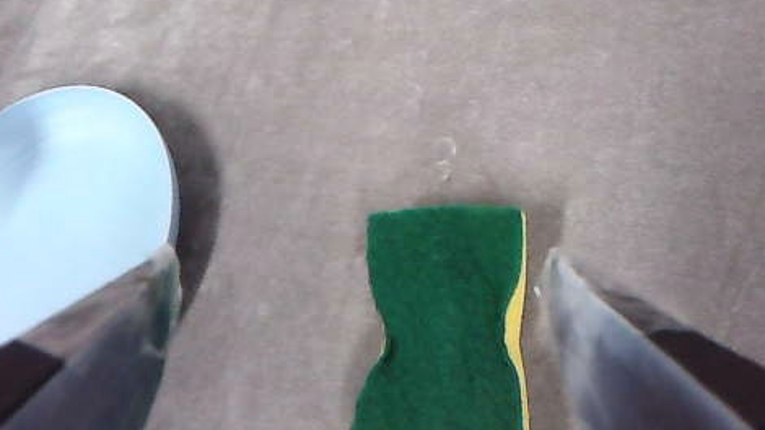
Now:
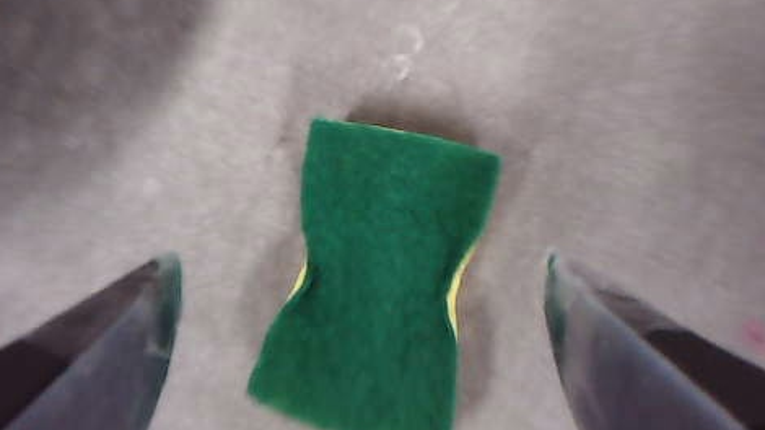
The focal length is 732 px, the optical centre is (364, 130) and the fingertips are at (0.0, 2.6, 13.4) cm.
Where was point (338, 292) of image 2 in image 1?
[410, 349]
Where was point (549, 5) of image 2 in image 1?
[553, 93]
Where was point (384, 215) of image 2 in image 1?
[433, 275]
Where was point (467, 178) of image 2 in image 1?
[495, 230]
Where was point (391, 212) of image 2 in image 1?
[438, 271]
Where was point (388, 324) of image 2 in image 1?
[451, 363]
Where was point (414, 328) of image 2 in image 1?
[475, 364]
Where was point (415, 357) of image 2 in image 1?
[480, 387]
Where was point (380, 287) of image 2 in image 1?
[439, 334]
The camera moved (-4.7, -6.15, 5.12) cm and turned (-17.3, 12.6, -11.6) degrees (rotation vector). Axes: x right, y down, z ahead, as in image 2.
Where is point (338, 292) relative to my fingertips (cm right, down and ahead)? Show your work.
Same point in image 1: (410, 349)
Lens distortion: small
Without the rotation = (410, 349) rotated by (17.3, -12.6, 11.6) degrees = (227, 112)
Disparity in y = 112 - 292 = -180 px
Pixels from centre = 112 - 130 = -18 px
Depth = (focal length * move down - pixels from centre * move ahead) / disparity = (732 * (-6.15) - (-18) * 5.12) / (-180) = (-4501.8 - (-92.16)) / (-180) = -4409.64 / (-180) = 24.5 cm
Right of the camera = (x - centre x) * depth / focal length = (338 - 364) * 24.5 / 732 = -0.9 cm
Down from the camera = (y - centre y) * depth / focal length = (292 - 130) * 24.5 / 732 = 5.4 cm
Offset = (right, down, depth) - fingertips = (-0.9, 5.4, 24.5) - (0.0, 2.6, 13.4) = (-0.9, 2.8, 11.1) cm
Would closing now pinch that exact spot? no
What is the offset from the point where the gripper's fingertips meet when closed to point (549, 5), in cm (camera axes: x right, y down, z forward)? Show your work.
Same point in image 1: (553, 93)
Lens distortion: small
Without the rotation = (553, 93) rotated by (17.3, -12.6, 11.6) degrees = (420, -109)
Disparity in x = 420 - 549 = -129 px
Pixels from centre = 420 - 364 = 56 px
Depth = (focal length * move right - pixels from centre * move ahead) / disparity = (732 * (-4.7) - 56 * 5.12) / (-129) = (-3440.4 - 286.72) / (-129) = -3727.12 / (-129) = 28.9 cm
Right of the camera = (x - centre x) * depth / focal length = (549 - 364) * 28.9 / 732 = 7.3 cm
Down from the camera = (y - centre y) * depth / focal length = (5 - 130) * 28.9 / 732 = -4.9 cm
Offset = (right, down, depth) - fingertips = (7.3, -4.9, 28.9) - (0.0, 2.6, 13.4) = (7.3, -7.5, 15.5) cm
Would closing now pinch that exact spot? no
